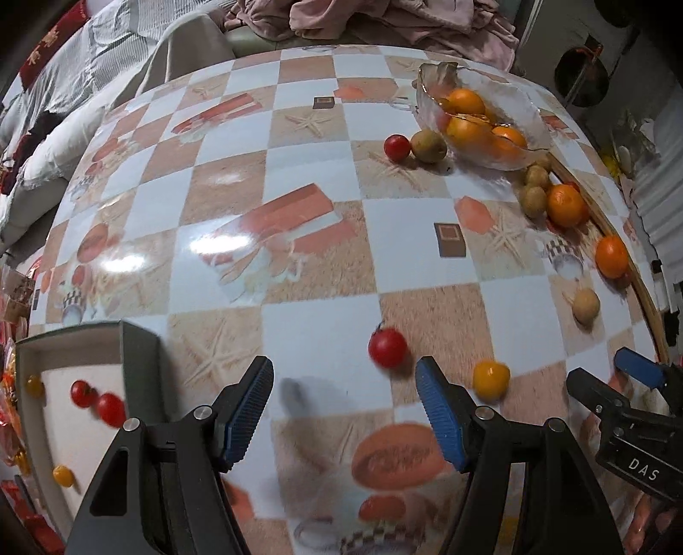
**How wide does the red tomato measure (mm)? Roughly is fine. Number only.**
19

**Depth to the desk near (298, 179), please. (Unit: mm) Roughly is fine. Number only.**
172

**What's the length of the vector from the red tomato near (388, 348) to the desk (mm)? Roughly is fine. Number only.**
128

